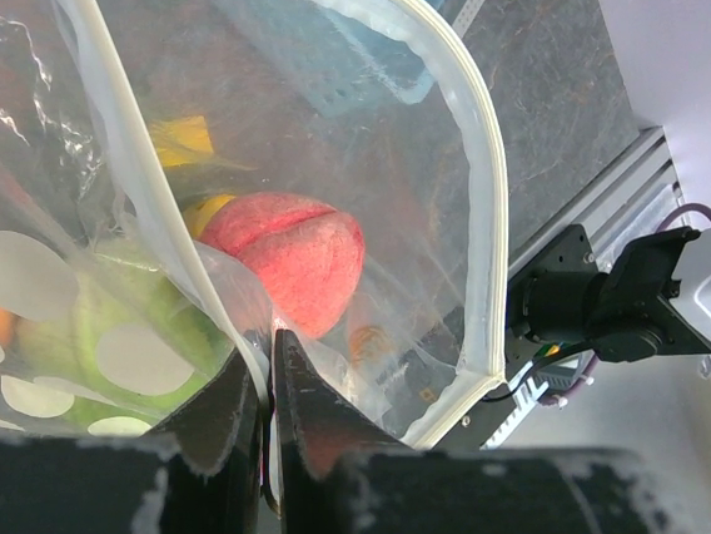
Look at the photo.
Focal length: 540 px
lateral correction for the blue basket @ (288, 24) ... Right.
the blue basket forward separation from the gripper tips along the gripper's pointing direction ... 10.9 inches.
